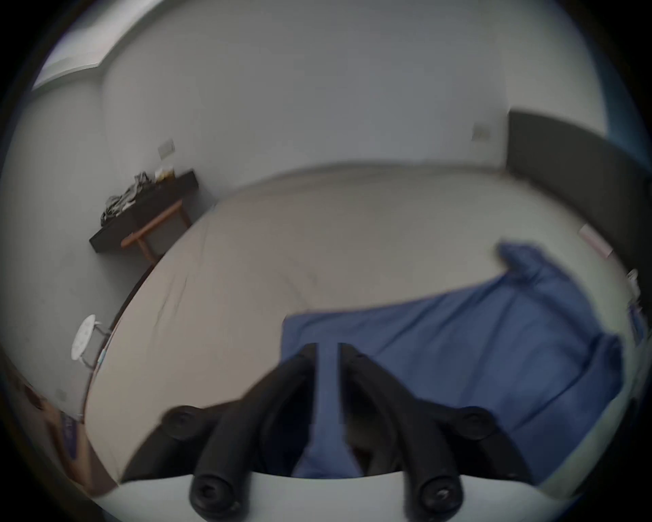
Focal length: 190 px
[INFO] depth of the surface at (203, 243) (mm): 515
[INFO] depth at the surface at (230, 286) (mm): 350
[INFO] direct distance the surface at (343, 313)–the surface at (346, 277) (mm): 70
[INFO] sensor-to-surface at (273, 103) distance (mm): 810
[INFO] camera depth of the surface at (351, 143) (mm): 958
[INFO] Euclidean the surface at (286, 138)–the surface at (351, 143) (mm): 376
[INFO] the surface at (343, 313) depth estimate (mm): 264
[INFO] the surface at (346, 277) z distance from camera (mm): 315
